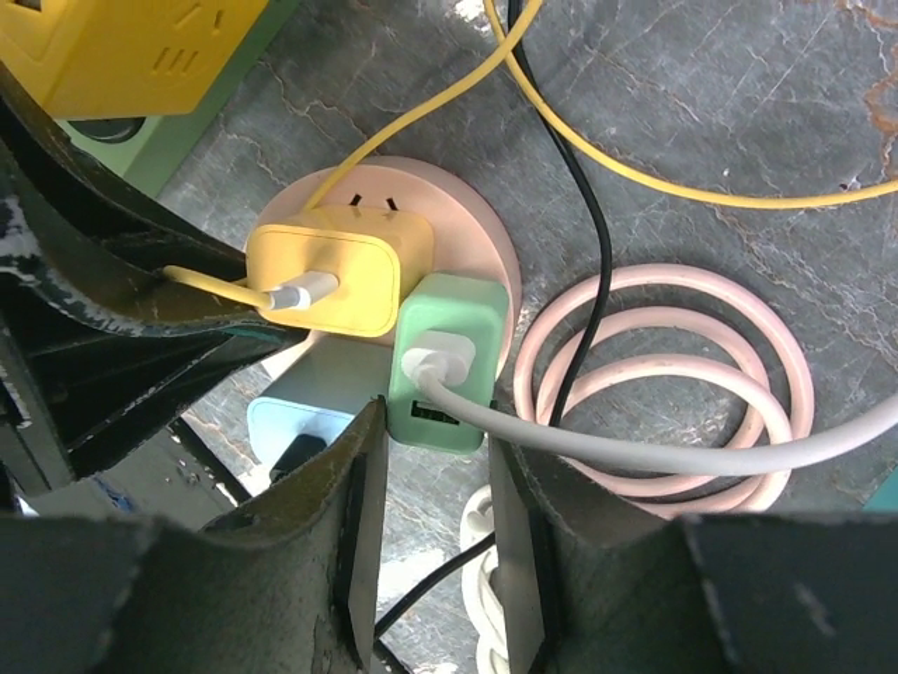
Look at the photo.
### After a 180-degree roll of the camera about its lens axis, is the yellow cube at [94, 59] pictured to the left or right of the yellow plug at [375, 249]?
right

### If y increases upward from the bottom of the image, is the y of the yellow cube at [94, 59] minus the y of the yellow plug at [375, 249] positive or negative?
positive

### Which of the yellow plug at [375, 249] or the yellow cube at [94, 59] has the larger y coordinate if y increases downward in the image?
the yellow plug

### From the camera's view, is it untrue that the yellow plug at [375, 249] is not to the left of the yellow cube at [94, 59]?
no

